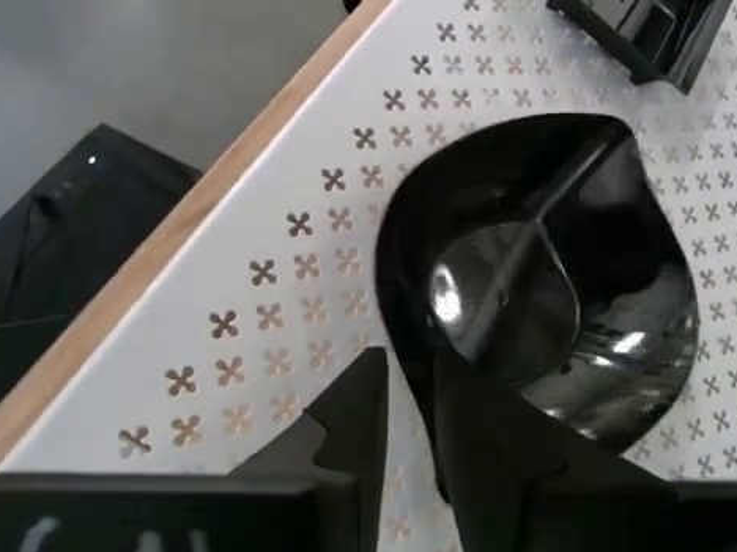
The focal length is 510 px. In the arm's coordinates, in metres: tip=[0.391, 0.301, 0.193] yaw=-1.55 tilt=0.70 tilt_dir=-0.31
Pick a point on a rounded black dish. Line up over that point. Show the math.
Rounded black dish: pixel (544, 283)
Where the gripper would land: (401, 383)
Error right in the image ≈ 0.044 m
Error up in the image ≈ 0.029 m
Image right, in the arm's axes = (cos(yaw), sin(yaw)) = (cos(-1.55), sin(-1.55)) = (0.021, -1.000)
Image up, in the arm's axes = (-sin(yaw), cos(yaw)) = (1.000, 0.021)
Move = error right * image right + error up * image up = 0.044 * (0.021, -1.000) + 0.029 * (1.000, 0.021) = (0.030, -0.043) m
Goal = tip + move = (0.391, 0.301) + (0.030, -0.043) = (0.421, 0.258) m
Length of the move = sqrt(0.030^2 + (-0.043)^2) = 0.052 m
Lined up before moving (within 0.02 m)? 0.052 >= 0.02, so no
